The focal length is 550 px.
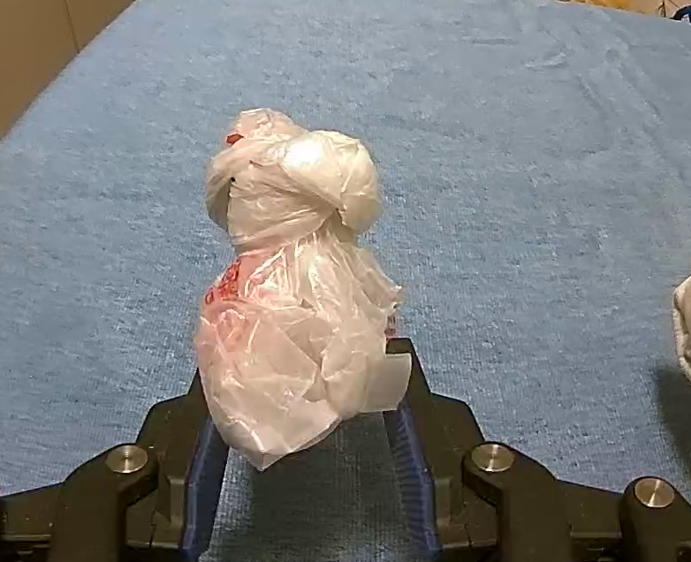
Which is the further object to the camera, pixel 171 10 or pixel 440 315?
pixel 171 10

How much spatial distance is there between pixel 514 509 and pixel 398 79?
26.5cm

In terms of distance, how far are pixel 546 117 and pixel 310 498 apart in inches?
9.01

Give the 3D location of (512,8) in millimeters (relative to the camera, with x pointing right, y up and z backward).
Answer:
(137, 213, -379)

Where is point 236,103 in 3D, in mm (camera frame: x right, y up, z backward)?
(-58, 94, -275)

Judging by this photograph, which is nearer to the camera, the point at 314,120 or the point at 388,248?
the point at 388,248

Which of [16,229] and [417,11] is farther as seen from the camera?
[417,11]

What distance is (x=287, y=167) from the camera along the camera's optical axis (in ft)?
0.372

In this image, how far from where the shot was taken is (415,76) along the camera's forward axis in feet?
0.972

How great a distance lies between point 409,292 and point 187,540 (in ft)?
0.433

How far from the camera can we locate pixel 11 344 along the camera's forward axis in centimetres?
16.8

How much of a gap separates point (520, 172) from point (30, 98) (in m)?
1.202

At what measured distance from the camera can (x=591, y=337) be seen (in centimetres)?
17.5

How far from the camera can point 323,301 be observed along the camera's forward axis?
4.20 inches

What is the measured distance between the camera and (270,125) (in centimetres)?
13.1

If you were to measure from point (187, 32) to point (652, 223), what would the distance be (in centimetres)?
32.0

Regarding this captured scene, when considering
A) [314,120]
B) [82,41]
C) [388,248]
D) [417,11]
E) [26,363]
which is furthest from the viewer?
[82,41]

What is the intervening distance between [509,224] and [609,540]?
0.522 feet

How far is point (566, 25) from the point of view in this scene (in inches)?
14.31

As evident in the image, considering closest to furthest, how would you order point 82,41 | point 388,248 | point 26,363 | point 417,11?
point 26,363 < point 388,248 < point 417,11 < point 82,41

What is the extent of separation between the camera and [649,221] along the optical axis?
0.707ft

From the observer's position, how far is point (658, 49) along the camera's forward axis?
343 mm

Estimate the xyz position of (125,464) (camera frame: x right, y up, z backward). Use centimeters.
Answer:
(-3.5, -3.1, -7.9)
